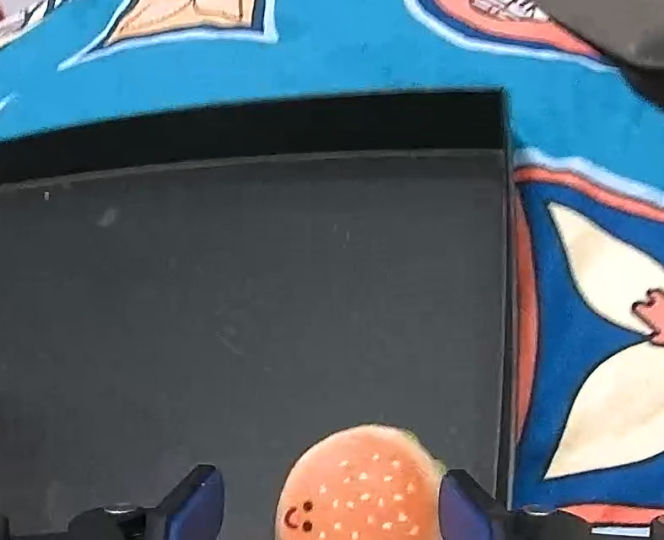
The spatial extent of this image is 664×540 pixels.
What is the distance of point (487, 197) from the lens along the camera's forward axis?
25.4 cm

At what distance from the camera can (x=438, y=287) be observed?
0.233 metres

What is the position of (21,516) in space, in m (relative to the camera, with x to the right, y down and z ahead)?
(-0.119, 0.092, 0.206)

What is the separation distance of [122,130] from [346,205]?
124 millimetres

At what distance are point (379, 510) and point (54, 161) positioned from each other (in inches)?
11.07

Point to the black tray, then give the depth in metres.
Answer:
(177, 296), 0.257 metres

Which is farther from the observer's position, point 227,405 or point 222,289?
point 222,289

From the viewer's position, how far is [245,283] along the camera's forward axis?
25.3 centimetres

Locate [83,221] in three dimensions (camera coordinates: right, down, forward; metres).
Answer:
(-0.127, -0.026, 0.303)

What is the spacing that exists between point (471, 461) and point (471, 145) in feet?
0.462

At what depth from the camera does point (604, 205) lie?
0.778 feet

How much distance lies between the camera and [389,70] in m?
0.333

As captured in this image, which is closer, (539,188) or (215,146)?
(539,188)

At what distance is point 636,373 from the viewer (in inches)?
7.68

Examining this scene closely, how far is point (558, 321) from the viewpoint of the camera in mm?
213

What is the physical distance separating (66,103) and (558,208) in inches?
13.18

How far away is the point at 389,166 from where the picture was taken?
276 mm

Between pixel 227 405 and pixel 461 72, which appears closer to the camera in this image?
pixel 227 405

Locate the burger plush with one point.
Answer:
(360, 528)
